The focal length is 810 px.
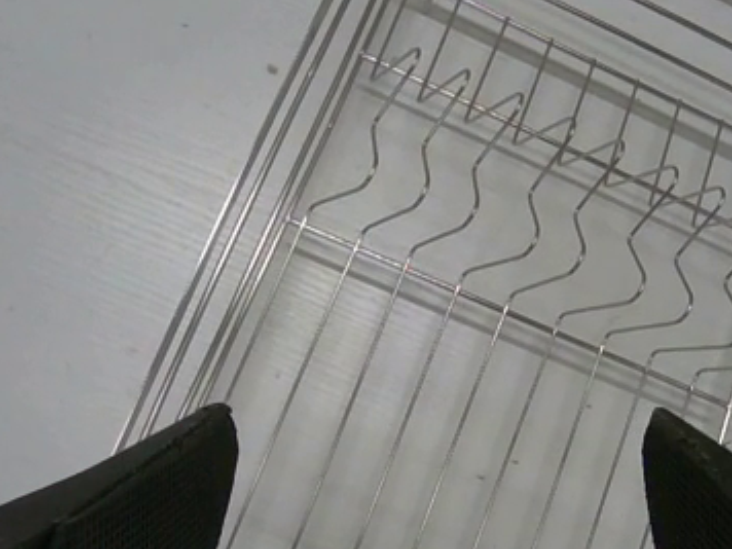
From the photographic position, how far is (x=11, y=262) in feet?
1.487

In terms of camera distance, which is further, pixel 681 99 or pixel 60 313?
pixel 681 99

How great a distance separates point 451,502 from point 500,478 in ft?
0.103

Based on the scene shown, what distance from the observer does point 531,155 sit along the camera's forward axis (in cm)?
49.3

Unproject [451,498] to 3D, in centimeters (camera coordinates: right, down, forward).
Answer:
(4.8, 12.6, 44.3)

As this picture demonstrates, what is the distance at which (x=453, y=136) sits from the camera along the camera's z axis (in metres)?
0.491

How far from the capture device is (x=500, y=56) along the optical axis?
1.661 ft

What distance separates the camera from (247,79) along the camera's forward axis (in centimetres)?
48.9

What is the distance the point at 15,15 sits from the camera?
1.591 ft

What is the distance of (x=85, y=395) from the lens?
440 mm

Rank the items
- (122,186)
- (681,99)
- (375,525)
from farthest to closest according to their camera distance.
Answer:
(681,99)
(122,186)
(375,525)

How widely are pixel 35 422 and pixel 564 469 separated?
287 mm

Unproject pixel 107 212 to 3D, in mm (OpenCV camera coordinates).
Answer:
(-139, -33, 464)

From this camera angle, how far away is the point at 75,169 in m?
0.468

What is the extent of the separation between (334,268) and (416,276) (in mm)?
47

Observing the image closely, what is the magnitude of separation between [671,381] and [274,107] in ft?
0.939

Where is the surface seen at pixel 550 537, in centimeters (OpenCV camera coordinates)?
(10.5, 15.0, 44.2)

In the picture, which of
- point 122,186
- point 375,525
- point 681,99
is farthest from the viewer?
point 681,99

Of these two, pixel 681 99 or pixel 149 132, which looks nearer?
pixel 149 132

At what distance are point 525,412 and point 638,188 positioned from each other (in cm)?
16.1

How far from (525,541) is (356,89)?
0.282m

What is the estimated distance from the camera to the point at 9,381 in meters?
0.439
